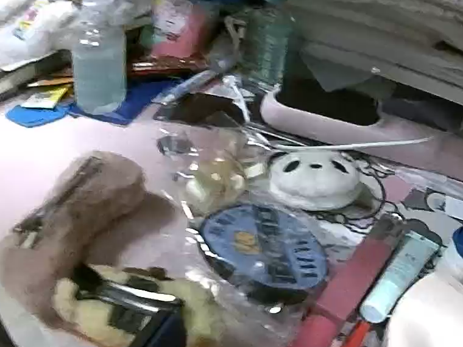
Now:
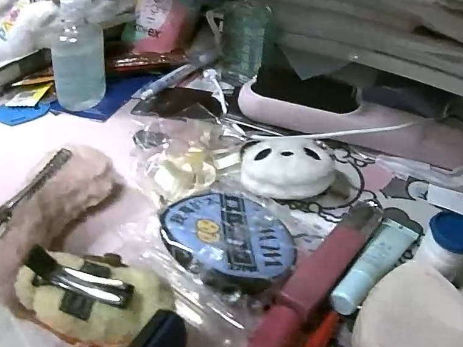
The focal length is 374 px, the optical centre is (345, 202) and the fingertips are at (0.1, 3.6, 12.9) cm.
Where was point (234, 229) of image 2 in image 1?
[271, 241]
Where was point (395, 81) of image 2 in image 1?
[413, 94]
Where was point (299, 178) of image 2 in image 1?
[328, 190]
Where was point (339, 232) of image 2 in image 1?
[366, 243]
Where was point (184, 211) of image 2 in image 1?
[220, 223]
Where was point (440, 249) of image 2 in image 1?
[462, 261]
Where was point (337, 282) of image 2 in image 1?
[367, 292]
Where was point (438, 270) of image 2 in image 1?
[460, 281]
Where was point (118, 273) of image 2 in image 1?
[165, 287]
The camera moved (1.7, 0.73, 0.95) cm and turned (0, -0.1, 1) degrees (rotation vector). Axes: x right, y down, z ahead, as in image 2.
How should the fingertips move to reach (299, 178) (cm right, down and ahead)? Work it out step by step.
In image 1: (328, 190)
Lens distortion: small
With the camera's turn undone = (328, 190) rotated by (0, 0.1, -1) degrees = (328, 190)
Parallax in x = 328 - 299 = 29 px
Pixels from centre = 328 - 345 = -17 px
Depth = (focal length * move right - pixels from centre * move ahead) / parallax = (374 * 1.7 - (-17) * 0.95) / 29 = (635.8 - (-16.15)) / 29 = 651.95 / 29 = 22.5 cm
Right of the camera = (x - centre x) * depth / focal length = (299 - 345) * 22.5 / 374 = -2.8 cm
Down from the camera = (y - centre y) * depth / focal length = (178 - 202) * 22.5 / 374 = -1.4 cm
Offset = (right, down, depth) - fingertips = (-2.8, -1.4, 22.5) - (0.1, 3.6, 12.9) = (-2.9, -5.0, 9.6) cm
Between the fingers? no
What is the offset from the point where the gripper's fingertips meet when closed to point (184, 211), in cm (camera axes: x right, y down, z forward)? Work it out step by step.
In image 1: (220, 223)
Lens distortion: too large to triangulate
Depth ~ 17.1 cm
Right of the camera ~ -7.9 cm
Down from the camera ~ 0.4 cm
Offset = (right, down, depth) - fingertips = (-7.9, 0.4, 17.1) - (0.1, 3.6, 12.9) = (-8.0, -3.2, 4.2) cm
Between the fingers? no
